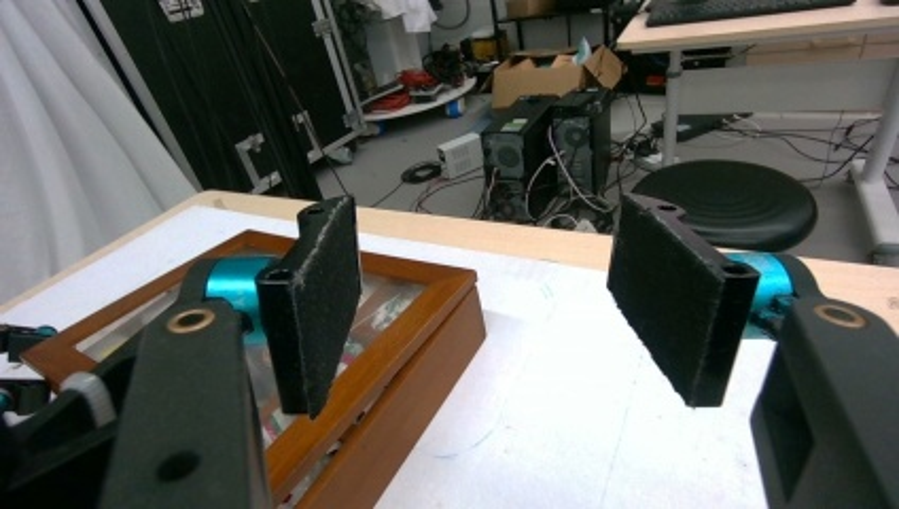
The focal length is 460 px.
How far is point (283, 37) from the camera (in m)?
2.308
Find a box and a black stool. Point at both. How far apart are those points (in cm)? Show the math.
Box: pixel (535, 73), depth ≈ 243.2 cm
Black stool: pixel (751, 208), depth ≈ 80.2 cm
Gap across the image ≈ 88.0 cm
Depth gap = 243.2 - 80.2 = 163.0 cm
Straight-line distance = √(gap across the image² + depth gap²) = √(88.0² + 163.0²) = 185.2 cm
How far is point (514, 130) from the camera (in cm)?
159.6
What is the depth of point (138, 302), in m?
0.373
